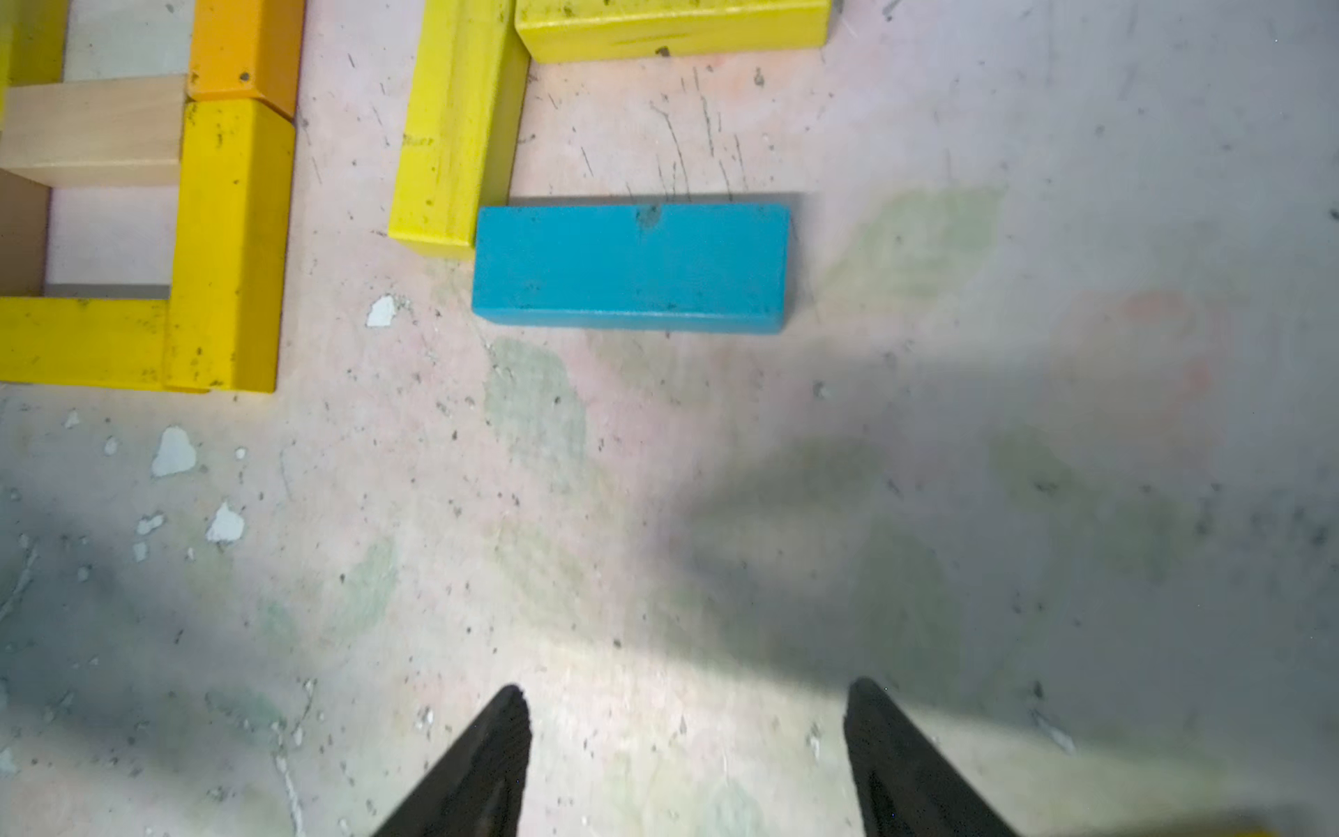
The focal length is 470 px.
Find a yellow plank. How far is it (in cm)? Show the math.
Pixel: (569, 30)
Edges: (517, 31), (826, 31)
Size in pixels = 826 − 517 = 309 px
True size ≈ 9.1 cm
Depth = focal length × true size ÷ size in pixels = 470 × 9.1 ÷ 309 = 13.8 cm
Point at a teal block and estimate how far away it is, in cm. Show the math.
Pixel: (653, 266)
Edges: (475, 261), (785, 269)
Size in pixels = √((785 − 475)² + (269 − 261)²) = 310 px
True size ≈ 9.0 cm
Depth = focal length × true size ÷ size in pixels = 470 × 9.0 ÷ 310 = 13.6 cm
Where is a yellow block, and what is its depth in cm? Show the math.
Pixel: (457, 152)
Edges: (406, 117), (516, 135)
Size in pixels = √((516 − 406)² + (135 − 117)²) = 111 px
True size ≈ 3.3 cm
Depth = focal length × true size ÷ size in pixels = 470 × 3.3 ÷ 111 = 14.0 cm
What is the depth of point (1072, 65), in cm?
12.6
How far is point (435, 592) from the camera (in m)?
0.156
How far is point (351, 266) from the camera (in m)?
0.167
